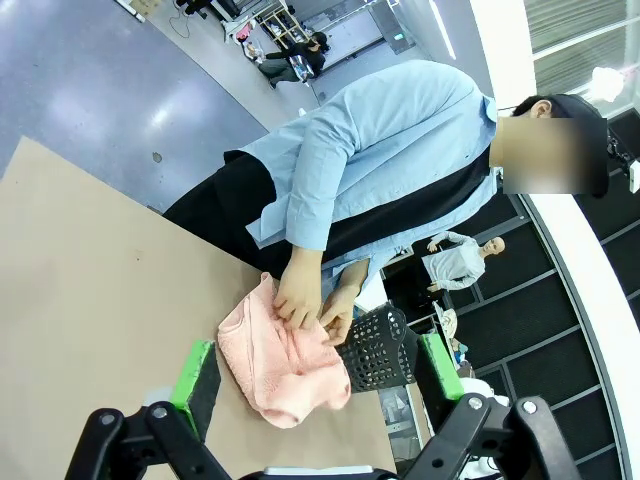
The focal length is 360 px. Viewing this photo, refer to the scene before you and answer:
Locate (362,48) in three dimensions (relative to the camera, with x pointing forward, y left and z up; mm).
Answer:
(5232, -709, 3189)

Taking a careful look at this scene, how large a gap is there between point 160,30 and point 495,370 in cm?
528.8

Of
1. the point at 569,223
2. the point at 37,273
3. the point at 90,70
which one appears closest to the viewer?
the point at 37,273

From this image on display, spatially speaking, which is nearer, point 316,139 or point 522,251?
point 316,139

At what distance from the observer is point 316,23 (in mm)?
4584

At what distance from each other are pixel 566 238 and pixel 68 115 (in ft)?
18.059

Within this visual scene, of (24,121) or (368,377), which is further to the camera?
(24,121)

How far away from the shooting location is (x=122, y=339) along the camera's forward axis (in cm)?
44.4

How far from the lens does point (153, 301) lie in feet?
1.727

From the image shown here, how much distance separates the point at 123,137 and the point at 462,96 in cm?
178.1

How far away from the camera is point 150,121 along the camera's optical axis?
2.013m

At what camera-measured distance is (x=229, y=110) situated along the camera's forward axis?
307.9 centimetres

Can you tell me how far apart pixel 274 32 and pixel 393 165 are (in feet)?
15.637

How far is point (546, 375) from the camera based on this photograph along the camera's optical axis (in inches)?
147.27

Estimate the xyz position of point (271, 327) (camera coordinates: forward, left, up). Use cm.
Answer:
(68.8, 9.1, -15.8)

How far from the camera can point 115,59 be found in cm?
186.2

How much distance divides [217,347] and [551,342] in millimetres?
4694

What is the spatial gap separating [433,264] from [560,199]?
9.466ft

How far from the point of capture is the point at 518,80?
3573 mm

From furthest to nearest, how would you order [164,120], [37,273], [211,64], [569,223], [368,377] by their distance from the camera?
[569,223] → [211,64] → [164,120] → [368,377] → [37,273]

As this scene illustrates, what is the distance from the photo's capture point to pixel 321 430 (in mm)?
778

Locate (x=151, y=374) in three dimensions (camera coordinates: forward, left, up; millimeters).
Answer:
(461, 240, -184)

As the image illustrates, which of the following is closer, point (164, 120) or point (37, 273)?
point (37, 273)
